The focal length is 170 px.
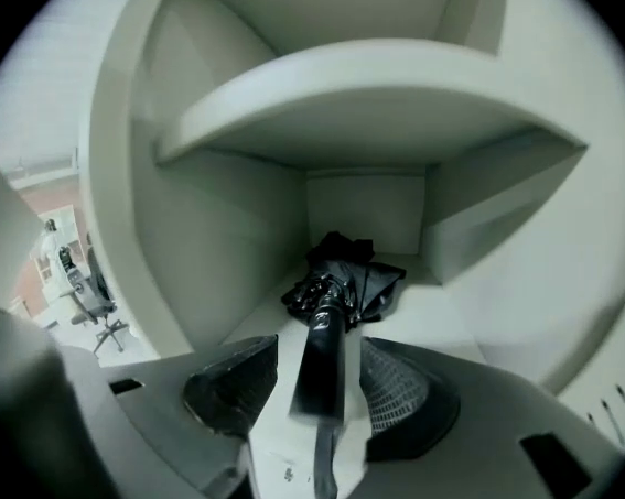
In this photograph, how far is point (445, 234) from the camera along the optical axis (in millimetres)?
232

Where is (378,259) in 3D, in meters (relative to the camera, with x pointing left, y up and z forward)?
(-0.158, -0.023, 0.379)

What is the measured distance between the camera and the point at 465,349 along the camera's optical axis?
4.81 inches

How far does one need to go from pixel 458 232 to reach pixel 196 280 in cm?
33.0

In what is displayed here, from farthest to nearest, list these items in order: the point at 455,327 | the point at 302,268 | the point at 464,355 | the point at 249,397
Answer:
the point at 302,268 > the point at 455,327 > the point at 464,355 > the point at 249,397

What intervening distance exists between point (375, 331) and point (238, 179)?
0.808 feet

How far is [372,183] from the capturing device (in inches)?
14.40

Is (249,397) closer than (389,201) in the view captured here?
Yes

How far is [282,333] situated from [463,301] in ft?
0.780

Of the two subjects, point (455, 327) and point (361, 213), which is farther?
point (361, 213)

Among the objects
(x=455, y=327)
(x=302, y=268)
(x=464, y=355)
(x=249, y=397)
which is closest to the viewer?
(x=249, y=397)

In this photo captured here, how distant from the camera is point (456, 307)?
0.178 metres

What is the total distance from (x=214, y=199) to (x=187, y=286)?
90 millimetres

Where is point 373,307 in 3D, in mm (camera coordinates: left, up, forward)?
(-75, -72, 191)

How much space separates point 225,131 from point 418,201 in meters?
0.398

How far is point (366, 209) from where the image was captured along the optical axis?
390 mm

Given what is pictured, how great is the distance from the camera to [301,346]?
6.52 inches

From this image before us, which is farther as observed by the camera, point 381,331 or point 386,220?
point 386,220

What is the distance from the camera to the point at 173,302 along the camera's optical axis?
0.117 metres

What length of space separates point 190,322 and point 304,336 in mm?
123

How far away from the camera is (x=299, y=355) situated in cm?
15.4

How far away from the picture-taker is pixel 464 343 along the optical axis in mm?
130

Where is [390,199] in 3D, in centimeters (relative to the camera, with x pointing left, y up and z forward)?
(-18.3, 11.9, 36.3)
